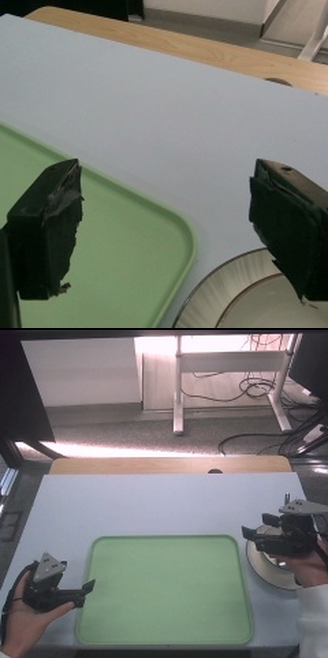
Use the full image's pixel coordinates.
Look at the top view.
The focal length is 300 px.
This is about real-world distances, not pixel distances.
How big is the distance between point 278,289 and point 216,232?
6.7 cm

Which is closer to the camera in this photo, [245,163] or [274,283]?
[274,283]

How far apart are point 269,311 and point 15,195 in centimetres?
24.7

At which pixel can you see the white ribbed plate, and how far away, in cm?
[234,293], 20.3 cm

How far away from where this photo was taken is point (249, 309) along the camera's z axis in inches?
7.99

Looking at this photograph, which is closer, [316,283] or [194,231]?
[316,283]

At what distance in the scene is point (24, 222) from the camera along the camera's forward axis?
0.066 m

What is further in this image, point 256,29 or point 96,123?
point 256,29

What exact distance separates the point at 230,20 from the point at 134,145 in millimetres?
1617

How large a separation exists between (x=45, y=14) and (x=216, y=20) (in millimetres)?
1341

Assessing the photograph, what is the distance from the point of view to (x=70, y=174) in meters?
0.088

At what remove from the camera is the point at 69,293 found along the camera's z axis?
0.752 ft

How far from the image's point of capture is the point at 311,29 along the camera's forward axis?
1688 millimetres

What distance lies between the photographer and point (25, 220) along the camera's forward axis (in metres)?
0.066

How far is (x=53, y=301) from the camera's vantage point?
226 millimetres

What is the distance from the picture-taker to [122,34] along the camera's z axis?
0.533m

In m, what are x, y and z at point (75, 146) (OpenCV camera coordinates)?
(-0.101, -0.020, 0.334)

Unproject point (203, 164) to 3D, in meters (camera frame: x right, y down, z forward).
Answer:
(0.039, 0.001, 0.307)
